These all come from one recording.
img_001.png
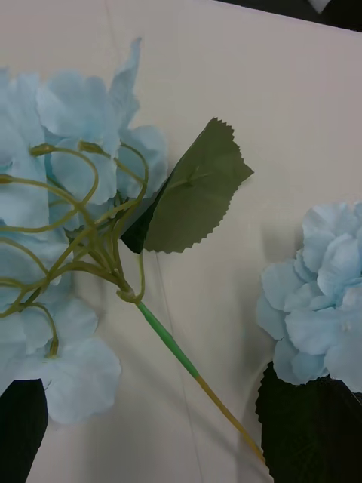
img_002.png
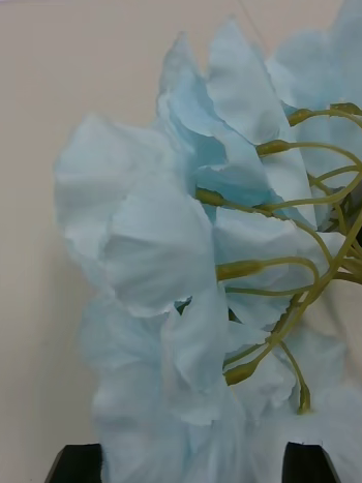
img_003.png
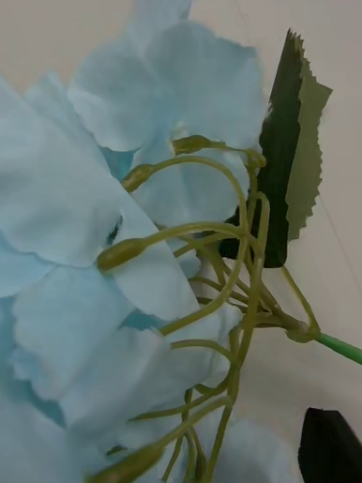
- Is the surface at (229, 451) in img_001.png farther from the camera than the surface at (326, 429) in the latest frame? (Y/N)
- Y.
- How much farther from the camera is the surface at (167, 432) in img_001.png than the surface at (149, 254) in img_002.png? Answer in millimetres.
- 82 mm.
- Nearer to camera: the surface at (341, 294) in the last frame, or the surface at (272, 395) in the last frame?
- The surface at (272, 395) in the last frame.
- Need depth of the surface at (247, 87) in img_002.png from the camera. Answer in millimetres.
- 103 mm.
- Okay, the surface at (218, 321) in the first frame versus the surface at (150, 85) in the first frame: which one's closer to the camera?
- The surface at (218, 321) in the first frame.
